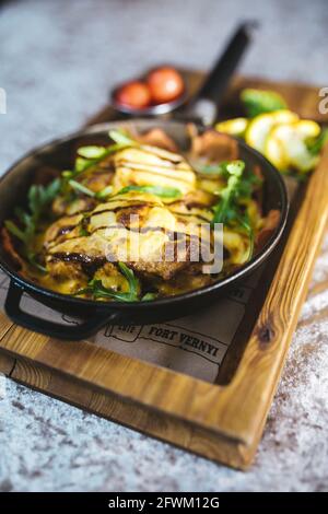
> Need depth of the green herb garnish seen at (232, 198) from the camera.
~22.4 in
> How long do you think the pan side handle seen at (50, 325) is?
~2.1 in
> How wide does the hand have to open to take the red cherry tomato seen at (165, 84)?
~1.3 in
